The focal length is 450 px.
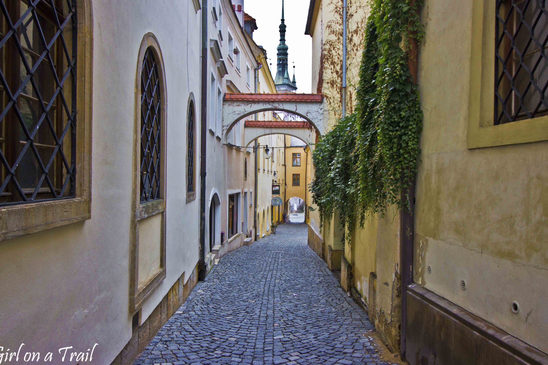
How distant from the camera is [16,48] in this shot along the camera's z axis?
2533mm

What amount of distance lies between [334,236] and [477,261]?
8942 millimetres

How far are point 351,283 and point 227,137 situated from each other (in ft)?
28.8

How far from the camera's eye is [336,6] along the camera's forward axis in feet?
44.4

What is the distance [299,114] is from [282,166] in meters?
31.7

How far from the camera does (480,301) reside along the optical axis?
354 cm

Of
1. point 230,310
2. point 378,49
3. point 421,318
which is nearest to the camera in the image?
point 421,318

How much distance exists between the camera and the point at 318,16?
52.9 ft

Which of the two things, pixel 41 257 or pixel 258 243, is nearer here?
pixel 41 257

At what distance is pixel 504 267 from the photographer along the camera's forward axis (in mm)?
3225

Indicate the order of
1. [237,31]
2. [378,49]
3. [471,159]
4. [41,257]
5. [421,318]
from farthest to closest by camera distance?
[237,31] > [378,49] > [421,318] > [471,159] > [41,257]

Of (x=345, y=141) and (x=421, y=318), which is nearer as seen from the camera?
(x=421, y=318)

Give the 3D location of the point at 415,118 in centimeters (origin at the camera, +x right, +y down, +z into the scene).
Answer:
(152, -69, 482)

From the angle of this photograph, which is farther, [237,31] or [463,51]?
[237,31]

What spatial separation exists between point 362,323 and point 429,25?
426 centimetres

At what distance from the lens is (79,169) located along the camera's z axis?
3.15 metres

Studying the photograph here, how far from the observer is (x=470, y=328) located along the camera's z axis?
3544 millimetres

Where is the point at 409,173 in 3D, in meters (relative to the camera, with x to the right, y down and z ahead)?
(1.46, -0.10, 4.85)

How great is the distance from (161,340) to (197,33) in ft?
21.9

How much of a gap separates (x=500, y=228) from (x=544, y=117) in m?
0.87

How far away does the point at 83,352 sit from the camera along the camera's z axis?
3262 millimetres

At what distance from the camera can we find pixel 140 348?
16.6ft

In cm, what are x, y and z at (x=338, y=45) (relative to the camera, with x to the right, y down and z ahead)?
(194, -415, 1351)
